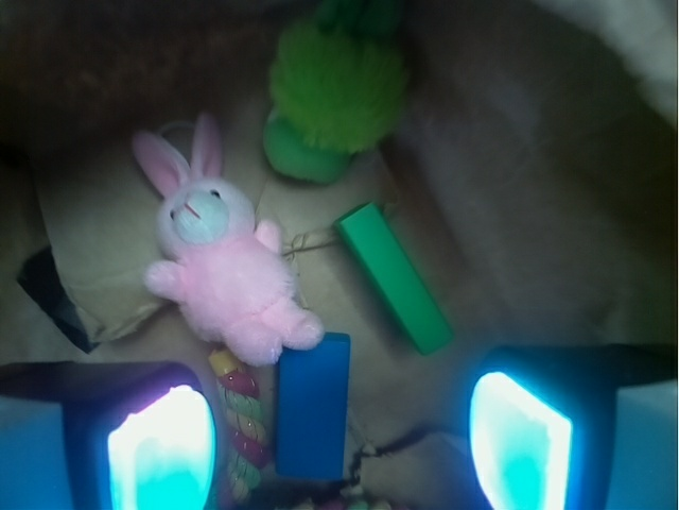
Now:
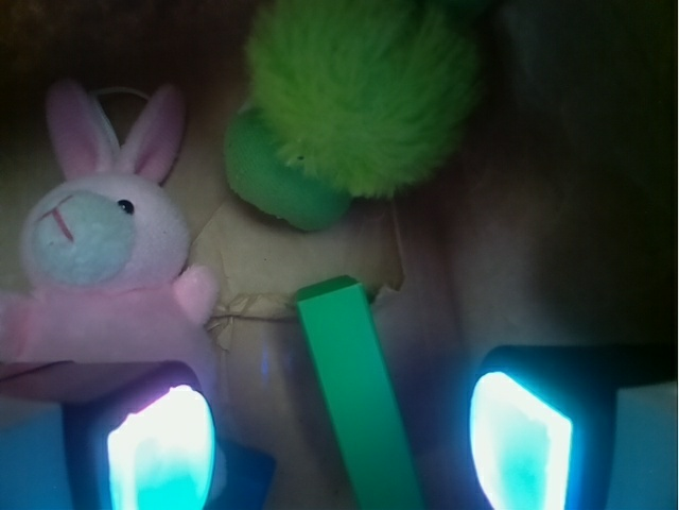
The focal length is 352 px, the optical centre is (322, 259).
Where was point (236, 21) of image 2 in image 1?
[234, 52]
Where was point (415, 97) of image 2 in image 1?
[372, 90]
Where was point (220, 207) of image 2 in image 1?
[266, 185]
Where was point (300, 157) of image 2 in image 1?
[316, 140]
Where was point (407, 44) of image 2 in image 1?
[360, 64]
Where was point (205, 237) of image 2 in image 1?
[262, 207]
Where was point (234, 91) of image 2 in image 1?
[249, 103]
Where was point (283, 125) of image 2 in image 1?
[303, 126]
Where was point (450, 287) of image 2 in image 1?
[429, 194]
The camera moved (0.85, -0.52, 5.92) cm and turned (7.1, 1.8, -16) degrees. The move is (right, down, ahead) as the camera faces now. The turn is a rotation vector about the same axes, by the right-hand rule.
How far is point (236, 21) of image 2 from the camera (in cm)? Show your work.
Match in image 1: (234, 52)
Lens distortion: too large to triangulate
Depth by eye ≈ 11.9 cm
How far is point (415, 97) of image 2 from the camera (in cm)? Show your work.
Match in image 1: (372, 90)
Lens distortion: small
With the camera's turn undone = (372, 90) rotated by (-7.1, -1.8, 16) degrees = (395, 159)
Disparity in y = 159 - 97 = 62 px
Pixels from centre = 159 - 259 = -100 px
Depth = (focal length × move down - pixels from centre × move ahead) / disparity = (352 × (-0.52) - (-100) × 5.92) / 62 = (-183.04 - (-592)) / 62 = 408.96 / 62 = 6.6 cm
